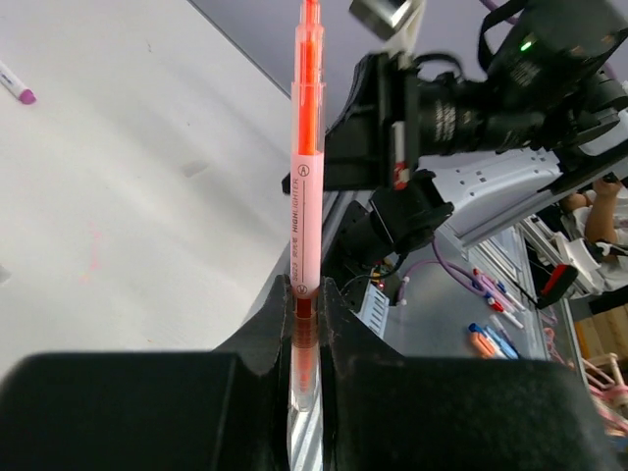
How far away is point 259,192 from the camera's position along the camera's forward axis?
488mm

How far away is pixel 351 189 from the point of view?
0.307m

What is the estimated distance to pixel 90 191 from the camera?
1.121ft

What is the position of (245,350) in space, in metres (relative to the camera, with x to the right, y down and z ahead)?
(-0.014, 0.023, 0.079)

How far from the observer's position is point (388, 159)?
0.284 metres

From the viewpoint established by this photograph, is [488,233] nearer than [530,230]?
Yes

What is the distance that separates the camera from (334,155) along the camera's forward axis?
29.3 cm

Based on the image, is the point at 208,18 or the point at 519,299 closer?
the point at 208,18

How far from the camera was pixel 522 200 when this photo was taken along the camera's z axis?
2.440 feet

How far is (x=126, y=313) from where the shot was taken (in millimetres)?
309

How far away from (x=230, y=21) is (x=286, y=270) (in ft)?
1.712

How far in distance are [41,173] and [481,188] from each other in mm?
448

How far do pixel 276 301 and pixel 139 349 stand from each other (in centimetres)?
23.6

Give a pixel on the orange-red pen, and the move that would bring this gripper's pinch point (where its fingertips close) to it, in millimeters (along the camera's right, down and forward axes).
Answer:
(305, 147), offset (-1, -45, -42)

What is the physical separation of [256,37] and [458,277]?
1.937 feet

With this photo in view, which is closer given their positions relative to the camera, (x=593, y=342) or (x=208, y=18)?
(x=208, y=18)

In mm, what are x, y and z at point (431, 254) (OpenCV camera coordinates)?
(213, 29, 705)

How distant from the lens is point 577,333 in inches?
137.61
